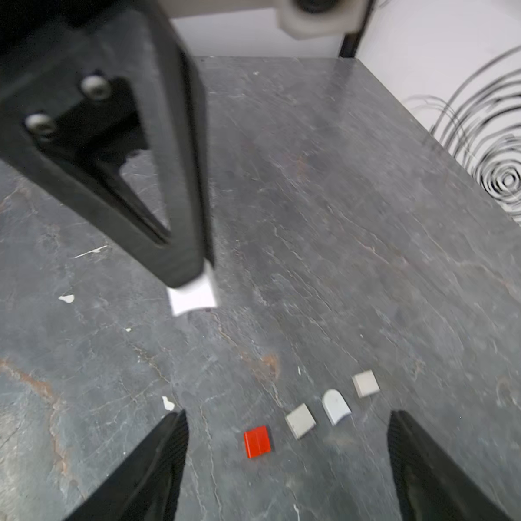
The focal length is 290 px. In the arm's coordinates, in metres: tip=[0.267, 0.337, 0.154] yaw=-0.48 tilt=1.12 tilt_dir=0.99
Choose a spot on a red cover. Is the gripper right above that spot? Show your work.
Red cover: at (257, 441)
Spot straight below the gripper: (248, 462)
Gap right in the image ≈ 0.004 m
Gap up in the image ≈ 0.011 m
Image right, in the arm's axes = (cos(yaw), sin(yaw)) = (cos(-0.48), sin(-0.48)) = (0.887, -0.462)
Image up, in the arm's axes = (-sin(yaw), cos(yaw)) = (0.462, 0.887)
Move = gap right × image right + gap up × image up = 0.004 × (0.887, -0.462) + 0.011 × (0.462, 0.887) = (0.009, 0.008) m
Goal = tip + move = (0.267, 0.337) + (0.009, 0.008) = (0.276, 0.345) m
Distance to move = √(0.009² + 0.008²) = 0.012 m
Lined up (within 0.02 m)? 0.012 < 0.02, so yes
